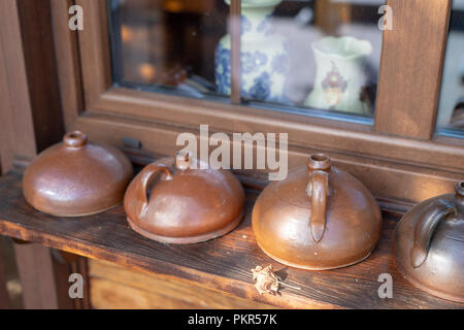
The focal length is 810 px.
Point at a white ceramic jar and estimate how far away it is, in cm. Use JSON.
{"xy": [340, 75], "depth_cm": 182.2}
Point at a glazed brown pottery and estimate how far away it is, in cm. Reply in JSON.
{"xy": [317, 218], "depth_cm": 152.7}
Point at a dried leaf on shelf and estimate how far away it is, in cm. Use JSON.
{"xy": [265, 279], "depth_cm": 154.3}
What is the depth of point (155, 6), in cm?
215.3
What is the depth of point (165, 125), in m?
1.921
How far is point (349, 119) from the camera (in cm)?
176.4
